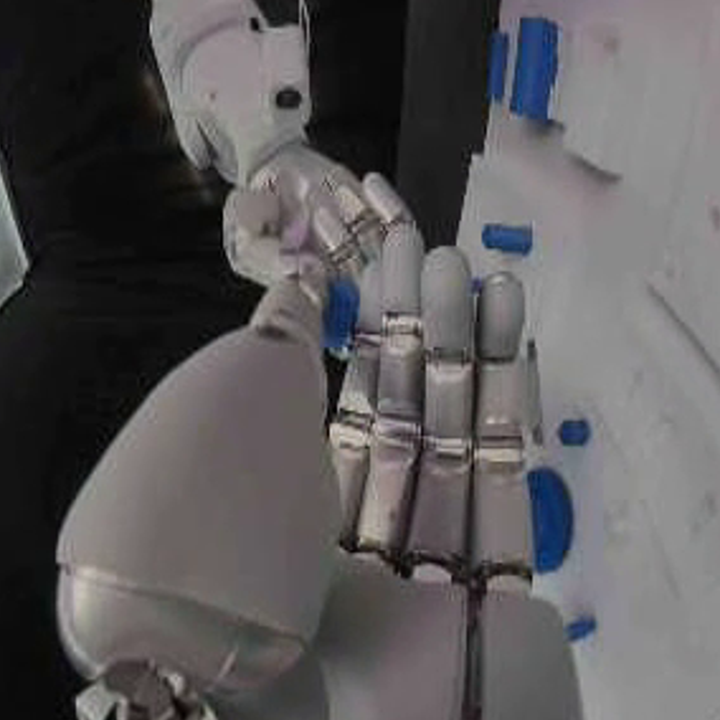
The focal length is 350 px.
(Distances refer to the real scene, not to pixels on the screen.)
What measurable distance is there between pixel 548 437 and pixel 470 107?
0.28 m

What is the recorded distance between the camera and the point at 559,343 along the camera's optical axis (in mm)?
225

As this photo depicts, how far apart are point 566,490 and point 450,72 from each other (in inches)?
15.48

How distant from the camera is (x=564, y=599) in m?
0.20

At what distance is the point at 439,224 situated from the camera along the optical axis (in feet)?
1.49

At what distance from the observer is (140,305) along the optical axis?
1044mm

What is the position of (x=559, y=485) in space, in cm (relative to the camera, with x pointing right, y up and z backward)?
(13.9, -6.8, -21.6)

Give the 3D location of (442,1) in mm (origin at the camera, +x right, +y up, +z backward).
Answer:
(131, 376, -363)

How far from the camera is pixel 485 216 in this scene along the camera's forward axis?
1.004 feet

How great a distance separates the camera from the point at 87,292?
3.492ft

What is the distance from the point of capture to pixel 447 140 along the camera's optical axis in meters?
0.41

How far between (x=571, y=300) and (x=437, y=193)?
0.29 m

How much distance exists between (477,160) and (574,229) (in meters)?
0.14

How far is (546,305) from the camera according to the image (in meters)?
0.23

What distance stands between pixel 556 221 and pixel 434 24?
0.35 m

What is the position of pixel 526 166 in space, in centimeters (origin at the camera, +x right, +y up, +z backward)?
(14.0, 12.2, -25.2)

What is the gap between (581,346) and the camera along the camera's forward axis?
0.667ft
